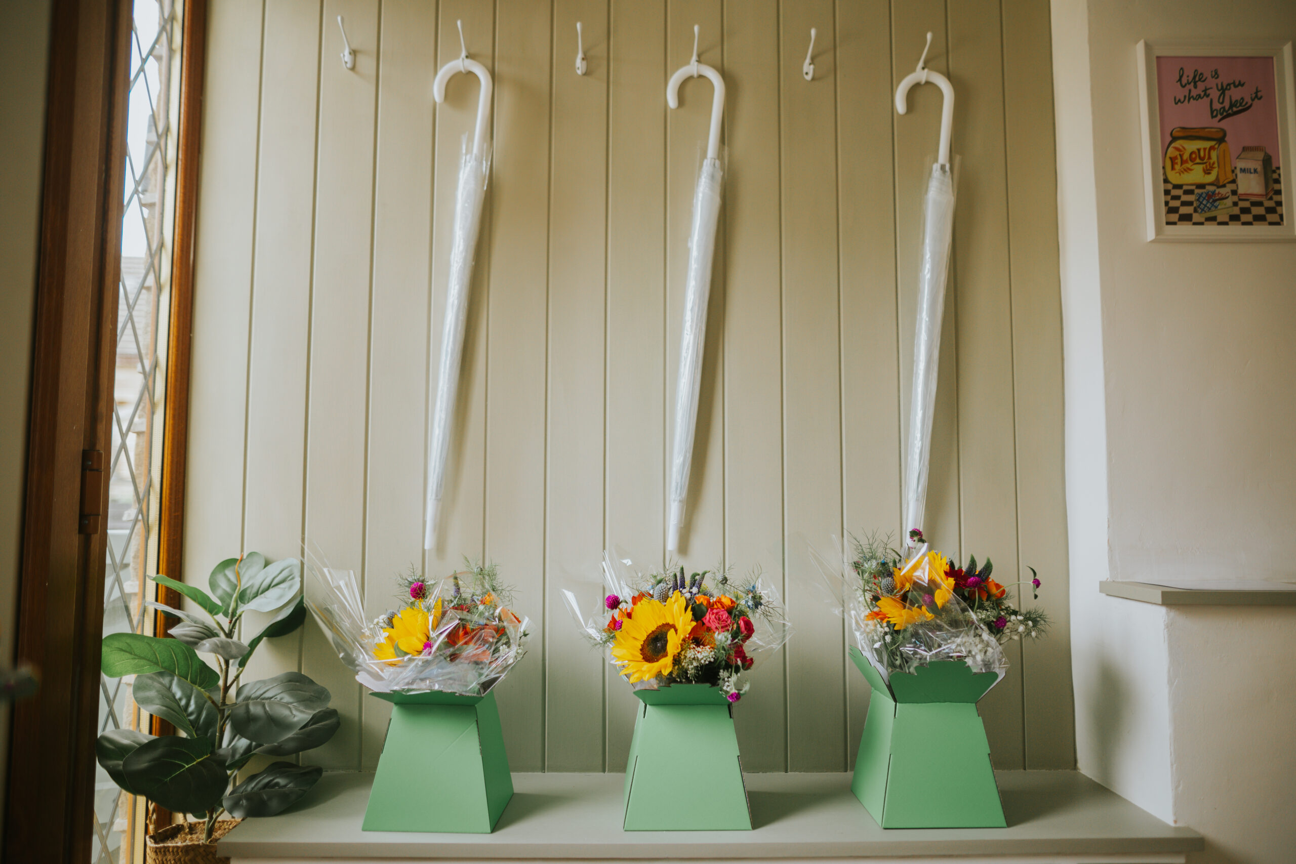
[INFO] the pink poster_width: 0.20 m
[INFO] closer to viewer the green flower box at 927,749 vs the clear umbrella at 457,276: the green flower box
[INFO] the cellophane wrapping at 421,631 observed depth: 1.32 m
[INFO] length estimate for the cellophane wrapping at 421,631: 0.33 m
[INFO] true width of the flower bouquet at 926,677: 0.28 m
